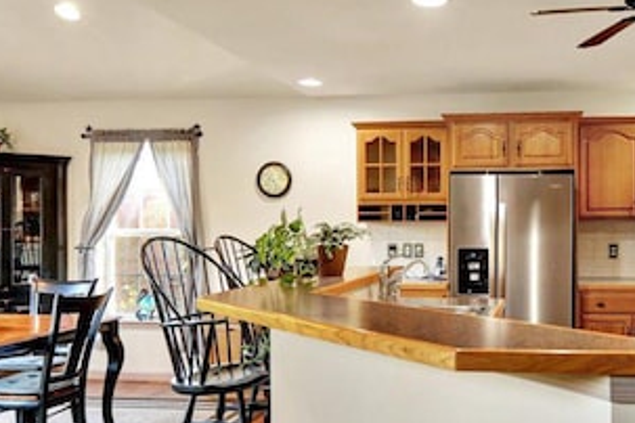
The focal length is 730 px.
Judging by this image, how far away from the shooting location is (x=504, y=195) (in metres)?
5.31

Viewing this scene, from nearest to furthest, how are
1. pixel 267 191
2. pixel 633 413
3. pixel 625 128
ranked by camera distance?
pixel 633 413 < pixel 625 128 < pixel 267 191

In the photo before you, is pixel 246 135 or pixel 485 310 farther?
pixel 246 135

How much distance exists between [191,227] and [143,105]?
3.93 ft

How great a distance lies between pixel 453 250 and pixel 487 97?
1352 millimetres

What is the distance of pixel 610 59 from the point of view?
4446mm

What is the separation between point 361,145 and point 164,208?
6.42 feet

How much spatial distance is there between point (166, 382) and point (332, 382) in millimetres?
4574

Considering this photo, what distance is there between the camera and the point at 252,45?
14.4 ft

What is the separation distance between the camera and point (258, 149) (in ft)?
21.2

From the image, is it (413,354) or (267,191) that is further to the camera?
(267,191)

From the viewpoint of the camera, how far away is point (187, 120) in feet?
21.9

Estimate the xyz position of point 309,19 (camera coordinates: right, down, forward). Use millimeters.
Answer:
(-31, -991, 3835)

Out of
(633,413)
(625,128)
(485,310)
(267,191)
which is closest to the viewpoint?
(633,413)

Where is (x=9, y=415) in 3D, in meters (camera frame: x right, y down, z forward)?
(-2.04, 1.39, 5.47)

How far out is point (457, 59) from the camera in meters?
4.64

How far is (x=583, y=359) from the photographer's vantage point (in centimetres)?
135

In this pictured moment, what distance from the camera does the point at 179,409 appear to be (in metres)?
5.48

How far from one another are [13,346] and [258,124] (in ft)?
9.51

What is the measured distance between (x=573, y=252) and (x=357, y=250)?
1.93 metres

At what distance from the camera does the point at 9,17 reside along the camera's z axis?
19.3 feet

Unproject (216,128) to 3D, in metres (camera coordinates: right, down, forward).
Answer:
(-0.83, -0.72, 6.57)

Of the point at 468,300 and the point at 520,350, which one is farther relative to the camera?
the point at 468,300
